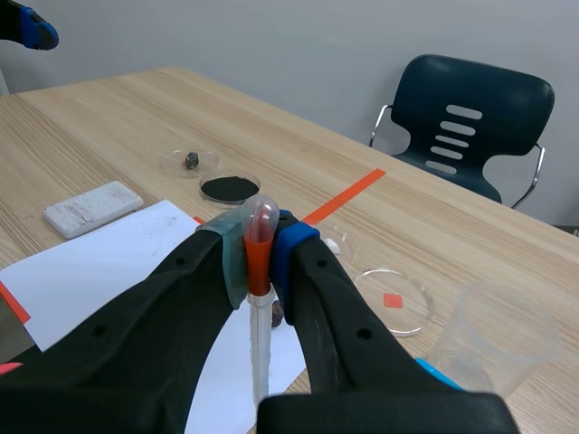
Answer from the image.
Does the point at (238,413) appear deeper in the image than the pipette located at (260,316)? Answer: yes
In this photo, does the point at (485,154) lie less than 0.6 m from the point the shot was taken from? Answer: no
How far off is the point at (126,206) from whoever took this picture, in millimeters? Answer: 460
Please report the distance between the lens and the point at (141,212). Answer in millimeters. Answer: 469
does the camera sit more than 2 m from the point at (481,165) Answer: no
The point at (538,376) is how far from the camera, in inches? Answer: 14
